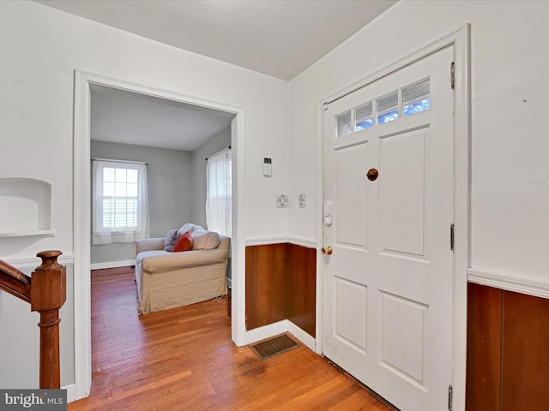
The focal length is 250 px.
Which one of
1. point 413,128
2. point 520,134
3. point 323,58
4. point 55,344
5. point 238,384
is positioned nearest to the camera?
point 55,344

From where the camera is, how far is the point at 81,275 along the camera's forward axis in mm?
1629

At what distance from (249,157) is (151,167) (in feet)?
12.8

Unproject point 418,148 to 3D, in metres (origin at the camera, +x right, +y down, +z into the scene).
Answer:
(0.81, -0.32, 1.42)

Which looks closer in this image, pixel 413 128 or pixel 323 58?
pixel 413 128

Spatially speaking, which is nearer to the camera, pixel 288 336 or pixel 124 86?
pixel 124 86

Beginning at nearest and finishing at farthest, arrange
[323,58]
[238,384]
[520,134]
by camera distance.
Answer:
1. [520,134]
2. [238,384]
3. [323,58]

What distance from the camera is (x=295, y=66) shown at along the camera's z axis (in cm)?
221

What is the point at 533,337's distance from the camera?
1044 mm

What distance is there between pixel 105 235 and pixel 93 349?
335 centimetres

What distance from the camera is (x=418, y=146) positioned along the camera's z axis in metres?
1.42

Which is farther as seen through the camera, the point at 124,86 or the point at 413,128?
the point at 124,86

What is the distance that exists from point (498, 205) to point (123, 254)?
18.9 ft

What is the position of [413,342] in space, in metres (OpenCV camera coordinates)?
(0.80, 0.79, 1.45)

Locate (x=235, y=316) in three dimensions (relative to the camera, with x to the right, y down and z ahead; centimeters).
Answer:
(-35, 100, 227)

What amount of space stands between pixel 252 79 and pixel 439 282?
83.2 inches

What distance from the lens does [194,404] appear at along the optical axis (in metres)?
1.57

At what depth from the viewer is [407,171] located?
4.81ft

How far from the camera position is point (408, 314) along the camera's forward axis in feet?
4.83

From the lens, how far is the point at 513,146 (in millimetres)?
1088

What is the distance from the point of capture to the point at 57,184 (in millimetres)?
1573

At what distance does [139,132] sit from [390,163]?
4.15 meters

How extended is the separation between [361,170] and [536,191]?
0.87 m
